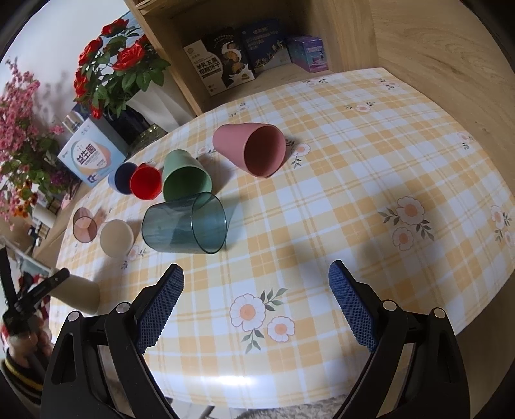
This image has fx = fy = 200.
Using the blue cup at column 118, row 179 as the baseline, is the dark teal translucent cup at column 190, row 224 farther from the camera or closer to it?
Answer: closer
If the dark teal translucent cup at column 190, row 224 is the reference, is the pink cup at column 256, row 147 closer to the camera or farther away?
Answer: farther
Would you say the dark teal translucent cup at column 190, row 224 is farther from the viewer than the green cup at column 185, row 178, or closer to the viewer?
Answer: closer
Imagine someone sliding the blue cup at column 118, row 179 over to the pink cup at column 256, row 147. Right or left, in the image?
Answer: right
